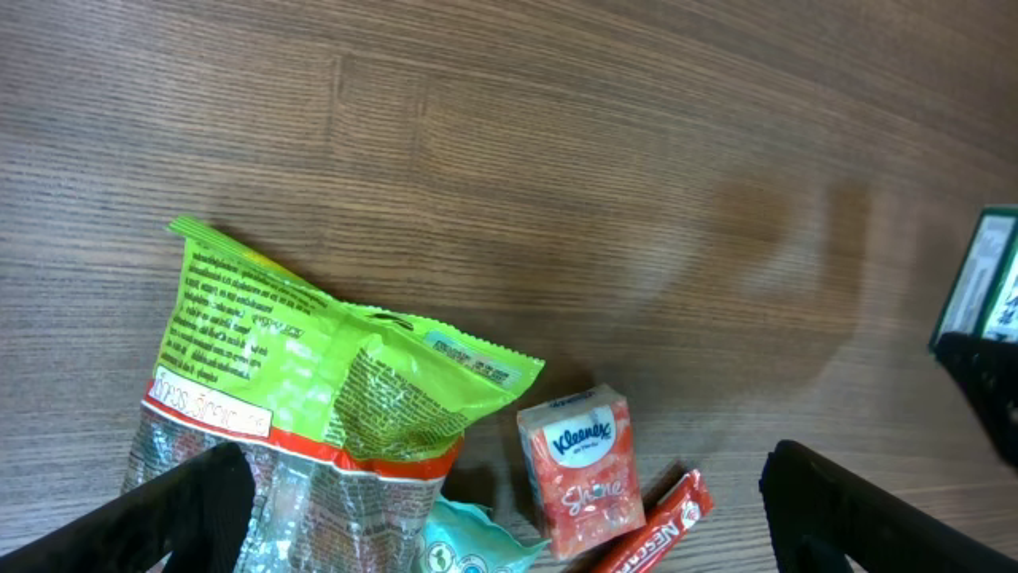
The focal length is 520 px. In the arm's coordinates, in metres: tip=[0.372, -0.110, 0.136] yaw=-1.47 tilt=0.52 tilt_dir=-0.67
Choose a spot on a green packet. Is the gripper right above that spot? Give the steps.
Green packet: pixel (347, 387)
Going straight down, the gripper lands at: (402, 351)
Gap right in the picture: about -0.020 m
Gap up in the picture: about -0.011 m
Picture right, in the arm's axes = (cos(yaw), sin(yaw)) = (cos(-1.47), sin(-1.47)) = (0.101, -0.995)
Picture up, in the arm's axes = (-sin(yaw), cos(yaw)) = (0.995, 0.101)
Move = gap right * picture right + gap up * picture up = -0.020 * (0.101, -0.995) + (-0.011) * (0.995, 0.101) = (-0.013, 0.019) m
Goal = tip + move = (0.372, -0.110) + (-0.013, 0.019) = (0.359, -0.091) m
Length of the move = sqrt((-0.013)^2 + 0.019^2) = 0.023 m
Lined up (within 0.02 m)? 0.023 >= 0.02, so no
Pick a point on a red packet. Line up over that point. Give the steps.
Red packet: pixel (575, 428)
Going straight down, the gripper lands at: (402, 351)
Gap right in the picture: about 0.083 m
Gap up in the picture: about -0.046 m
Picture right, in the arm's axes = (cos(yaw), sin(yaw)) = (cos(-1.47), sin(-1.47)) = (0.101, -0.995)
Picture up, in the arm's axes = (-sin(yaw), cos(yaw)) = (0.995, 0.101)
Move = gap right * picture right + gap up * picture up = 0.083 * (0.101, -0.995) + (-0.046) * (0.995, 0.101) = (-0.037, -0.087) m
Goal = tip + move = (0.372, -0.110) + (-0.037, -0.087) = (0.335, -0.197) m
Length of the move = sqrt((-0.037)^2 + (-0.087)^2) = 0.095 m
Already lined up (within 0.02 m)? 0.095 >= 0.02, so no
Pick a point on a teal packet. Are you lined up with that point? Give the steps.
Teal packet: pixel (468, 546)
Going straight down, the gripper lands at: (402, 351)
Gap right in the picture: about 0.032 m
Gap up in the picture: about -0.095 m
Picture right, in the arm's axes = (cos(yaw), sin(yaw)) = (cos(-1.47), sin(-1.47)) = (0.101, -0.995)
Picture up, in the arm's axes = (-sin(yaw), cos(yaw)) = (0.995, 0.101)
Move = gap right * picture right + gap up * picture up = 0.032 * (0.101, -0.995) + (-0.095) * (0.995, 0.101) = (-0.091, -0.041) m
Goal = tip + move = (0.372, -0.110) + (-0.091, -0.041) = (0.281, -0.151) m
Length of the move = sqrt((-0.091)^2 + (-0.041)^2) = 0.100 m
Lined up (within 0.02 m)? 0.100 >= 0.02, so no
